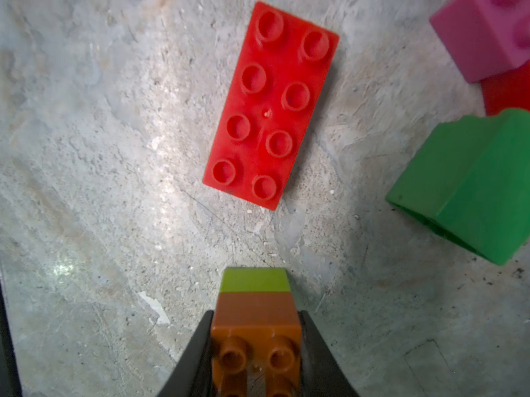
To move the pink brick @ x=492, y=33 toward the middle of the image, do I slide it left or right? left
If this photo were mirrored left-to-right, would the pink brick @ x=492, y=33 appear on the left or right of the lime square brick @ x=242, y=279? left
